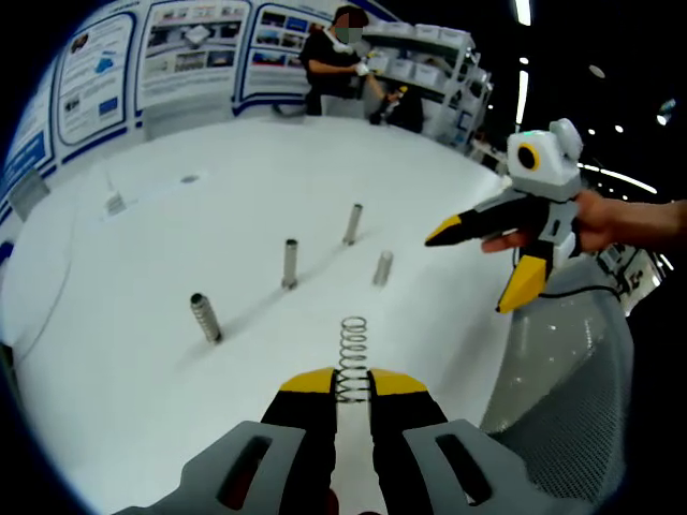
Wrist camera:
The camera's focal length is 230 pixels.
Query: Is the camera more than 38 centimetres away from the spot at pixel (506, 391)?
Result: Nope
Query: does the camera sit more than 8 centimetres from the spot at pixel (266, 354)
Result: Yep
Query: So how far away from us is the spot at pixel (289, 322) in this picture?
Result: 20.7 centimetres
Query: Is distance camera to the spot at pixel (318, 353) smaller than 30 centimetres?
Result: Yep
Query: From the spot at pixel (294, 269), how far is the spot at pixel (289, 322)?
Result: 5.2 centimetres
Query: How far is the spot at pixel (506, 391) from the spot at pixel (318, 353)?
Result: 22.4 centimetres
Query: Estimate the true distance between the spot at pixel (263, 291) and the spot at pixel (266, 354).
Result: 7.1 centimetres
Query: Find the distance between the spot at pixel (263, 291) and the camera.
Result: 22.6 centimetres
